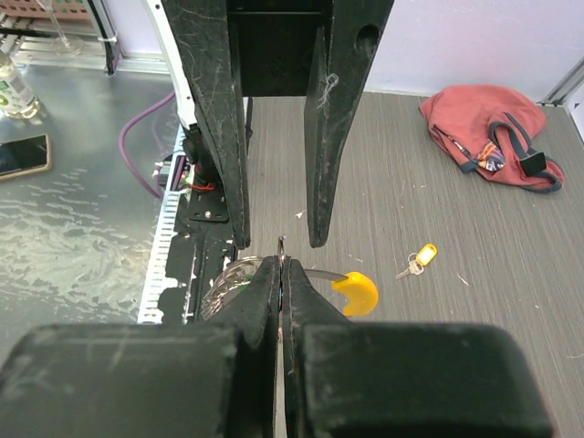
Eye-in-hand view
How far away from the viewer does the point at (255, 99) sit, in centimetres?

74.5 centimetres.

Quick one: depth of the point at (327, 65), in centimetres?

12.2 centimetres.

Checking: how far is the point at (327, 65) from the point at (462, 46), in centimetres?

77.7 centimetres.

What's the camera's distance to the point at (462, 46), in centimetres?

73.9 centimetres.

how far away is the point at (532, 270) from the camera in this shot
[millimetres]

604 millimetres.

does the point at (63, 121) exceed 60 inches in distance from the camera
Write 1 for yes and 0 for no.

0

